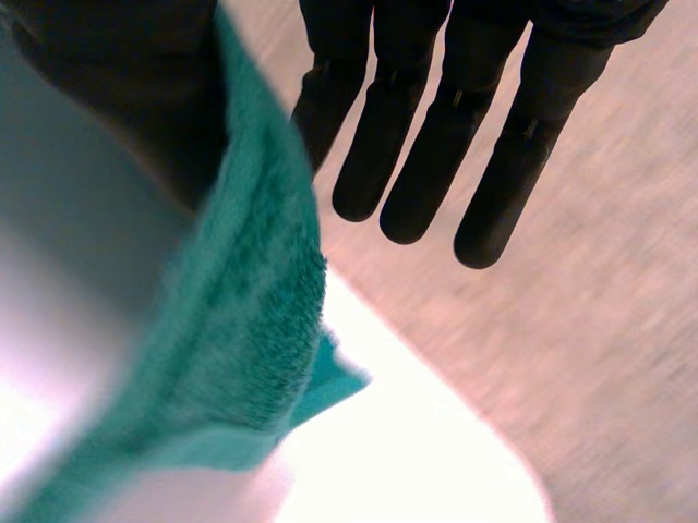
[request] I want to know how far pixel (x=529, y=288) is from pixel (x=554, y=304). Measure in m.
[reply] 0.033 m
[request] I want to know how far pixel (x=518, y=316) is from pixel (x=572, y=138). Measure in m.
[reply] 0.210 m
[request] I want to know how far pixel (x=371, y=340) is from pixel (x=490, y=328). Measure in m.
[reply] 0.152 m
